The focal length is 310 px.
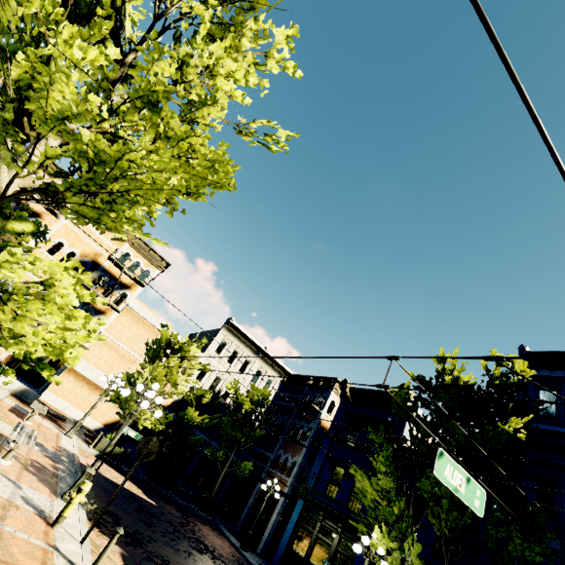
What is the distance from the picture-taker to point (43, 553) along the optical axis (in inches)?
234

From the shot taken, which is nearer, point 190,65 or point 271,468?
point 190,65

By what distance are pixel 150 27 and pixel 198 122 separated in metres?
1.88

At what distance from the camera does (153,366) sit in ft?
60.5

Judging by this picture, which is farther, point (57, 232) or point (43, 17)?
point (57, 232)

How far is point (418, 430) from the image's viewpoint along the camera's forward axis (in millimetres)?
11900

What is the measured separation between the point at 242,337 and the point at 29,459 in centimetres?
2244

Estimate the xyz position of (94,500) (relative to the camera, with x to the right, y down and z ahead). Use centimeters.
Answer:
(-634, 731, 1052)

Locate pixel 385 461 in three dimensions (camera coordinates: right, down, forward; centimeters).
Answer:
(364, 633, 1109)

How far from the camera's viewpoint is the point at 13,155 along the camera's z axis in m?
3.88

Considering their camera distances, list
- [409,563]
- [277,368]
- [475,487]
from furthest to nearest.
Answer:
1. [277,368]
2. [409,563]
3. [475,487]

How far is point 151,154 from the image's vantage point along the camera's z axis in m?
4.95

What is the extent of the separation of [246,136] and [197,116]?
1548 mm

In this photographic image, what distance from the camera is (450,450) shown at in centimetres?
555

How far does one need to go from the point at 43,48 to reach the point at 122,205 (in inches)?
78.7

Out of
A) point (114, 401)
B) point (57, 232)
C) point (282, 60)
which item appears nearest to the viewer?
point (282, 60)

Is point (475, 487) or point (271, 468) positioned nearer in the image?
point (475, 487)

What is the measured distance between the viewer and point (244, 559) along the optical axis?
15.8m

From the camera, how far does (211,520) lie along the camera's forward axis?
1898cm

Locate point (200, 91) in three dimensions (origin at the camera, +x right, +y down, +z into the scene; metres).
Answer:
(-1.40, -3.25, 5.27)

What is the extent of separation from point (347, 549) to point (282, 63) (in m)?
19.9

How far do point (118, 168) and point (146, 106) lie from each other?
100cm

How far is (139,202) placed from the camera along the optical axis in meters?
4.94
